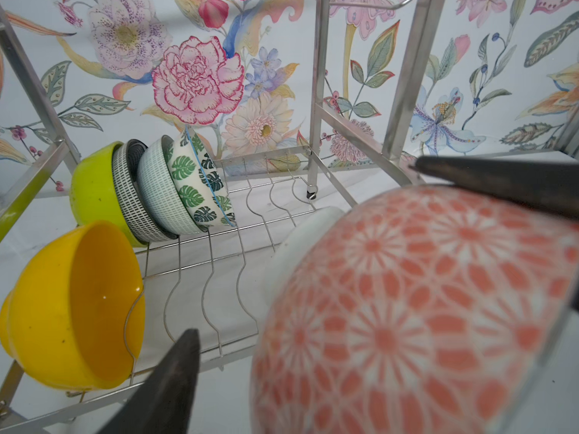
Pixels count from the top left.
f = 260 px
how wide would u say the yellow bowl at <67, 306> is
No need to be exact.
The yellow bowl at <67, 306>: about 0.09 metres.
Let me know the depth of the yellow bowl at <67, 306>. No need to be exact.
That's 0.14 metres.
